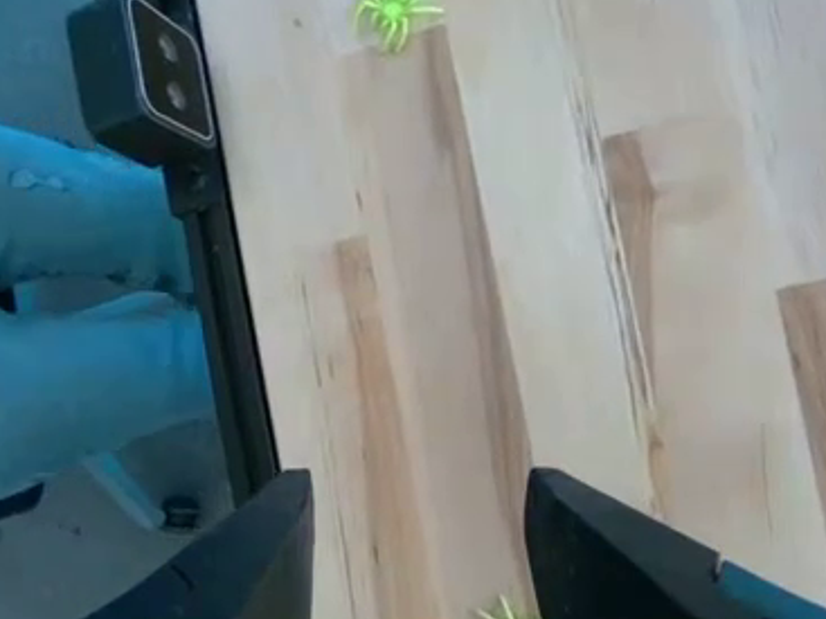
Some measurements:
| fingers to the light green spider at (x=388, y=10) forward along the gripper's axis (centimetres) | 21 |
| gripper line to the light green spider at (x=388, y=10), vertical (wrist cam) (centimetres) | 9 up |
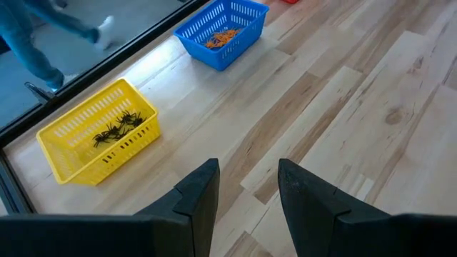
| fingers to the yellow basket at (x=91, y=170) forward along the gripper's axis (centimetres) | 17 |
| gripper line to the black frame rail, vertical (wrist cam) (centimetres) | 15 down |
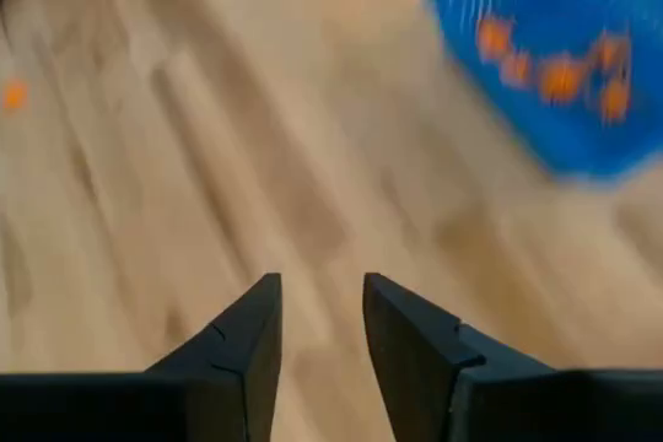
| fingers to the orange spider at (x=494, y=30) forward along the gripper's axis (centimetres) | 20 |
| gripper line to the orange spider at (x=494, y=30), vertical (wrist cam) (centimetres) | 8 up |
